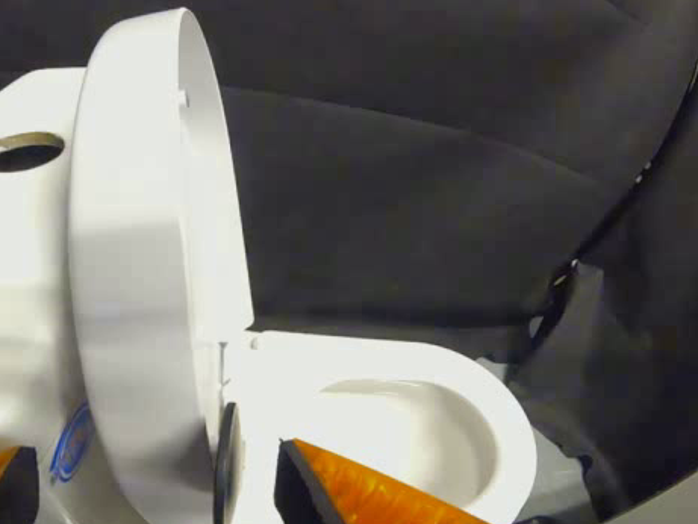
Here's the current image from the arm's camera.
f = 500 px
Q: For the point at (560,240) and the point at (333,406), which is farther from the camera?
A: The point at (560,240)
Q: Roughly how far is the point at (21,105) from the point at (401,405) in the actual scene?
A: 23.3 inches
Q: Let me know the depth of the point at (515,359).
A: 51.4 inches
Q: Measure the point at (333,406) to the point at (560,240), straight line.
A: 29.4 inches
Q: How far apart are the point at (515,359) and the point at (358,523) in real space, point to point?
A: 51.4 inches
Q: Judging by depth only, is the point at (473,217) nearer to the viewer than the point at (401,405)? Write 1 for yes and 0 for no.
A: 0
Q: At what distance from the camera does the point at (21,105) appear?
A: 10.6 inches
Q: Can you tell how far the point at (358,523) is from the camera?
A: 4.2 inches
